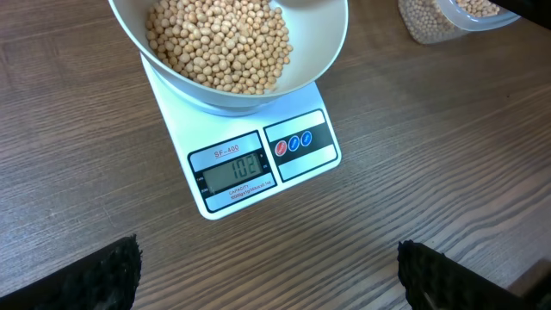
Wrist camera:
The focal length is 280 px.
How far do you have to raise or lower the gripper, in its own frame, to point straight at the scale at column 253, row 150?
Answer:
Move the gripper 0.037 m down.
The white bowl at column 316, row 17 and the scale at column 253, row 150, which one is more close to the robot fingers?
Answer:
My pick is the scale.
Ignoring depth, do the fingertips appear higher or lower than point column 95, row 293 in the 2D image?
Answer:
In the 2D image, the fingertips appear higher than point column 95, row 293.
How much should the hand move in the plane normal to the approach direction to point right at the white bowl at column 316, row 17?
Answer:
Go 0.035 m right and 0.074 m up.
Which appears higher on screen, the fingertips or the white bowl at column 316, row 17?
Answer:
In the camera image, the white bowl at column 316, row 17 appears higher than the fingertips.
